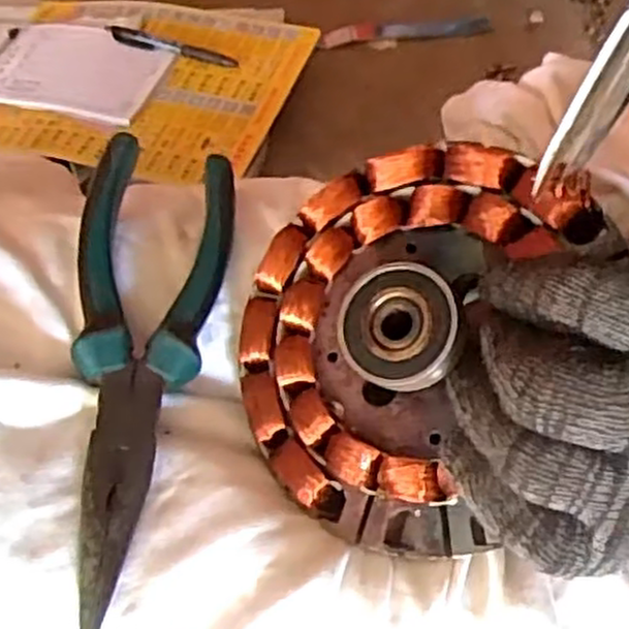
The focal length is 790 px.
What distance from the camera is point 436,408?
26.7 centimetres

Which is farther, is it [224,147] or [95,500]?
[224,147]

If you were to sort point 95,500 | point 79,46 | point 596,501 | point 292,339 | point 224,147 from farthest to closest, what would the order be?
point 79,46
point 224,147
point 292,339
point 95,500
point 596,501

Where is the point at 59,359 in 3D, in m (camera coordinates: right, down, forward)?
(-0.092, 0.016, 0.284)

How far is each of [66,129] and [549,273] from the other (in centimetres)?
57.4

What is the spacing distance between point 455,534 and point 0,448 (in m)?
0.151

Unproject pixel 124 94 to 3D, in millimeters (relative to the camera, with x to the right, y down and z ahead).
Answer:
(-170, -197, 713)

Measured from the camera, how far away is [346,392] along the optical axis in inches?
11.03

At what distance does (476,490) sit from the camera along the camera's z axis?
0.235 meters

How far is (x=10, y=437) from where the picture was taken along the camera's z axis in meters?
0.262

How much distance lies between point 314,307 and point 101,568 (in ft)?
0.372

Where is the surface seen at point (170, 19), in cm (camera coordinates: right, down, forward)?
(-13.5, -27.9, 75.2)

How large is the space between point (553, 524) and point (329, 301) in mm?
112

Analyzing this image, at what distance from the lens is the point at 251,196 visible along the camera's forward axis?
1.136ft

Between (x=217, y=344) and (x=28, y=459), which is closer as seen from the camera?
(x=28, y=459)

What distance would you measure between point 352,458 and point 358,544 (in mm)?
30

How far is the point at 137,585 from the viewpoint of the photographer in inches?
9.67

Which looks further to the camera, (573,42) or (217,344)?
(573,42)

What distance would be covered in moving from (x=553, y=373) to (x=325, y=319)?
10.4 centimetres

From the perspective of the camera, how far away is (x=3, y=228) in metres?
0.314

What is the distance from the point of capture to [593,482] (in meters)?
0.210

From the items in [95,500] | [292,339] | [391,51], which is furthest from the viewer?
[391,51]

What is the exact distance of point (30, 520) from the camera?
0.248m
